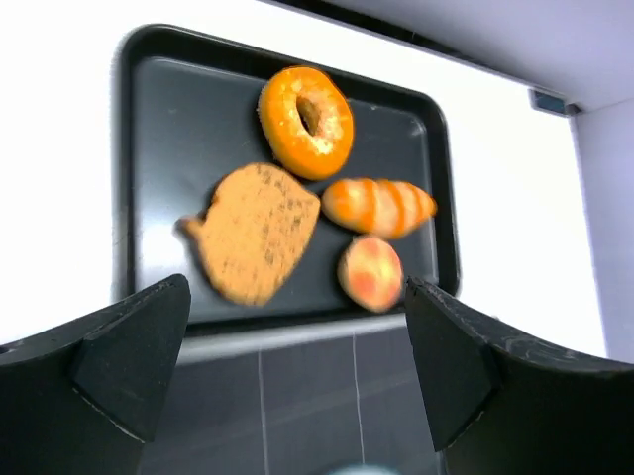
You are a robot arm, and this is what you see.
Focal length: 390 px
The camera sees the point at x=212, y=260 at a depth of 29.0 cm.
The camera sees the point at x=491, y=92 at a depth of 53.6 cm.
The camera sees the point at x=332, y=177 at a depth of 38.1 cm.
The camera sees the point at x=443, y=24 at a depth of 45.6 cm.
The camera sees the point at x=543, y=363 at a depth of 6.6 cm.
The camera sees the point at x=474, y=393 at a depth of 8.6 cm.
From the look of it, the point at x=235, y=106 is 34.0 cm from the camera.
